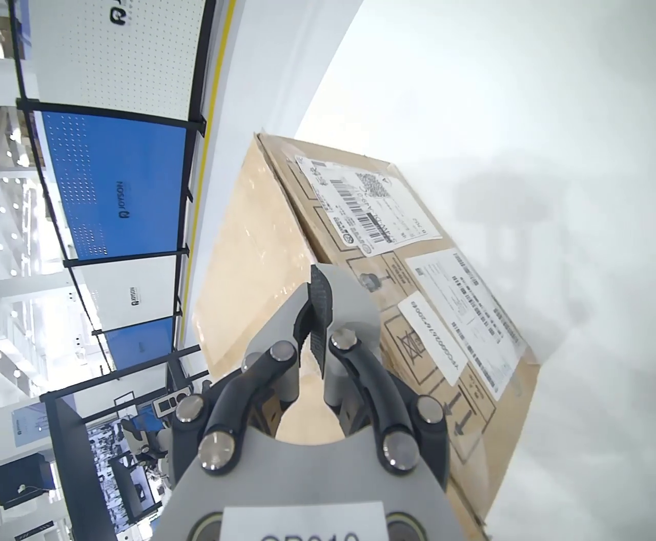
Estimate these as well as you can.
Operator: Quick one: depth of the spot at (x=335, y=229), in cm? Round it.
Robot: 16 centimetres
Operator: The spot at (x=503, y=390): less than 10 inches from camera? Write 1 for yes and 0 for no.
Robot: 1
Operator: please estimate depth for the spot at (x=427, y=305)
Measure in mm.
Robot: 162 millimetres
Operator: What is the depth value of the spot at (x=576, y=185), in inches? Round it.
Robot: 6 inches
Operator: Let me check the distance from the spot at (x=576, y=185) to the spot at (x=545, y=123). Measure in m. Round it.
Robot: 0.05 metres
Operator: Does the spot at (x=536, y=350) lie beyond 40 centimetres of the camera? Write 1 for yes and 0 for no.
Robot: 0
